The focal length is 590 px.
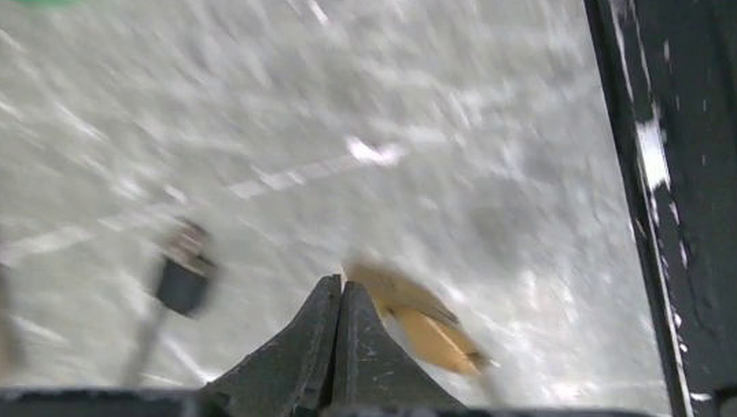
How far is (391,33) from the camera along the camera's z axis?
31.8 cm

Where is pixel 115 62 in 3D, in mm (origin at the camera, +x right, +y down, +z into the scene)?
(-161, -93, 380)

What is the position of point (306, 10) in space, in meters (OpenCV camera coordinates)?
(-0.034, -0.110, 0.333)

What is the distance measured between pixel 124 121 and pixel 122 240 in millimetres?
78

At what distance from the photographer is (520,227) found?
0.306m

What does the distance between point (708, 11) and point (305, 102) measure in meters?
0.204

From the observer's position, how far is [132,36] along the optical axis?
37.4 cm

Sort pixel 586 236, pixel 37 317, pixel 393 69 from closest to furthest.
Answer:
pixel 586 236 < pixel 393 69 < pixel 37 317

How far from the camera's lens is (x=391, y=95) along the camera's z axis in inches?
12.66

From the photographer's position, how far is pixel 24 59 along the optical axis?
1.330 ft

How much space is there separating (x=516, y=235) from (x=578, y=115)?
6.7cm

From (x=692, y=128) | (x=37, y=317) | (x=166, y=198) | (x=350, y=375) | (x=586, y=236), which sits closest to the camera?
(x=350, y=375)

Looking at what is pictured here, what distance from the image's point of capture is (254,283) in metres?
0.361

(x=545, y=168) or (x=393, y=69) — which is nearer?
(x=545, y=168)

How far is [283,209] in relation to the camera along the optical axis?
0.350 m

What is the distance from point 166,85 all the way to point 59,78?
0.086 meters

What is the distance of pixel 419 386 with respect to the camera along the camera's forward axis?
0.270ft

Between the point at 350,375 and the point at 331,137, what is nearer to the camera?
the point at 350,375

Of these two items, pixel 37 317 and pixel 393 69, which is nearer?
pixel 393 69

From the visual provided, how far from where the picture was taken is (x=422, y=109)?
1.040 ft

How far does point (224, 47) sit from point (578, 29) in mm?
198

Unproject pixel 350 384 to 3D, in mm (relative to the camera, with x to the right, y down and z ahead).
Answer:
(-2, 24, 81)

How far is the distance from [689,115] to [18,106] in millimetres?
416
